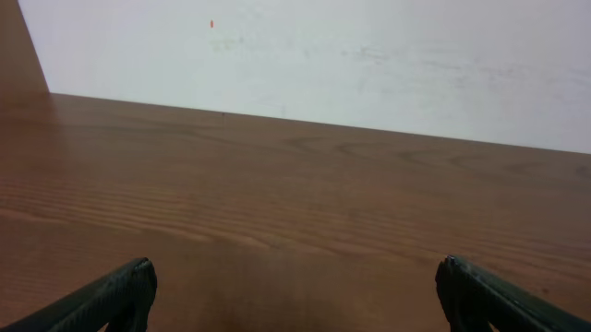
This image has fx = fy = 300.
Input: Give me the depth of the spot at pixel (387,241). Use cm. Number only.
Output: 34.6
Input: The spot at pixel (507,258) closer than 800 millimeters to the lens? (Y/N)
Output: Y
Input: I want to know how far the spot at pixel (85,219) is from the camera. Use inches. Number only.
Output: 13.0
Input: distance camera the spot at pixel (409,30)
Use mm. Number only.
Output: 515
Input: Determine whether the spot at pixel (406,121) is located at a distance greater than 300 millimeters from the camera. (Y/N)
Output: Y
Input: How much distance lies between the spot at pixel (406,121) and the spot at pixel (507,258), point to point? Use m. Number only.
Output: 0.326
